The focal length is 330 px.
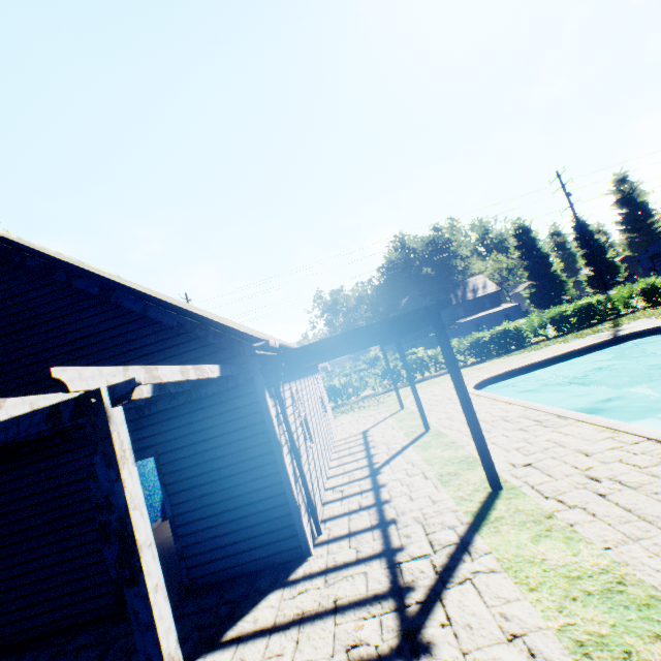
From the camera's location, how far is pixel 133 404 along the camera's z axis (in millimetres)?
5094

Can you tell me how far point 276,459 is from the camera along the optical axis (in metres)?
5.34

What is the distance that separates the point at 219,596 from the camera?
4859mm

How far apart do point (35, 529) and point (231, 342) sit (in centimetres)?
455

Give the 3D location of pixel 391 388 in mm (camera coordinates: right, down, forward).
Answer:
(4390, 4169, 23609)

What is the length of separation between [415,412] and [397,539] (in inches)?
341

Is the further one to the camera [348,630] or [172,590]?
[172,590]

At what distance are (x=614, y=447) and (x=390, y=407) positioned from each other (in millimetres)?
10947

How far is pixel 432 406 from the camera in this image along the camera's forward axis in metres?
13.3

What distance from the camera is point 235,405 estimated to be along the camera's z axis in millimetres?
5457

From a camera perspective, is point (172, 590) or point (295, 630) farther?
point (172, 590)

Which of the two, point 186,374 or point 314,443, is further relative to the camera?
point 314,443

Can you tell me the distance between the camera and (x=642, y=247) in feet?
241

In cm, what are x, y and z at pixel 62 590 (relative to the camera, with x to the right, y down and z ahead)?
(-432, 418, 532)

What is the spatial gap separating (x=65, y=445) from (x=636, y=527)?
805 cm

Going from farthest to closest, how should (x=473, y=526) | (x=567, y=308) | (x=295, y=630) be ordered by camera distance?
(x=567, y=308) → (x=473, y=526) → (x=295, y=630)

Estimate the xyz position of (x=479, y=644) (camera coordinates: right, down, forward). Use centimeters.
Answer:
(130, 274, 288)

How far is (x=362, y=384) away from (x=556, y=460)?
18.0 metres

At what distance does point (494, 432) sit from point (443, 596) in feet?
17.4

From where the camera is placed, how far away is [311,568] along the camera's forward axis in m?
4.81

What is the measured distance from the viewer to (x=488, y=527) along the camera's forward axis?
14.7ft

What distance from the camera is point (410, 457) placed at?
26.9 feet

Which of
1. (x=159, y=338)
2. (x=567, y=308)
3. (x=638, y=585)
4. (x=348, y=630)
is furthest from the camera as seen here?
(x=567, y=308)
